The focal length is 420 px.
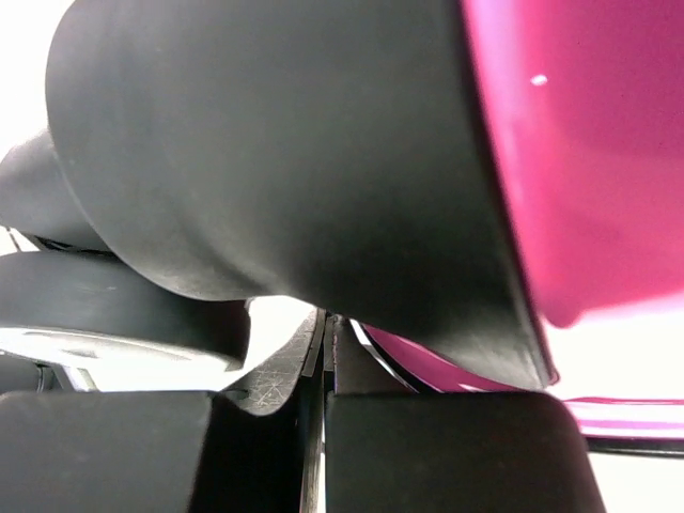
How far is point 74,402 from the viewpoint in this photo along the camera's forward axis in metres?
0.034

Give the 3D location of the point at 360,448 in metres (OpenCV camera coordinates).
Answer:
(0.001, 0.014, 0.031)

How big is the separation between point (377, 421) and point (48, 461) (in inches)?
0.96

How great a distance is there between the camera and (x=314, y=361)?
94 millimetres

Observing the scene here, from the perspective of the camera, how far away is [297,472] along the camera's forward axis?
0.060m

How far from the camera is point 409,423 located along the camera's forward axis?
3.2cm

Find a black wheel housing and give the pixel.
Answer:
(278,160)

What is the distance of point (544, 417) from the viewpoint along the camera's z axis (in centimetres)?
3.3

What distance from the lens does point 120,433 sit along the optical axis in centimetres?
3.2

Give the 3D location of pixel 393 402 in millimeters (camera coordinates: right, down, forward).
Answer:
(4, 11, 33)

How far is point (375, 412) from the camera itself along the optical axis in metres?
0.033

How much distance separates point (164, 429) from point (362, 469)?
0.050 ft

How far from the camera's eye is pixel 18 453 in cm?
3.1

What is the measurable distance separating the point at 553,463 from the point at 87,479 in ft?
0.109
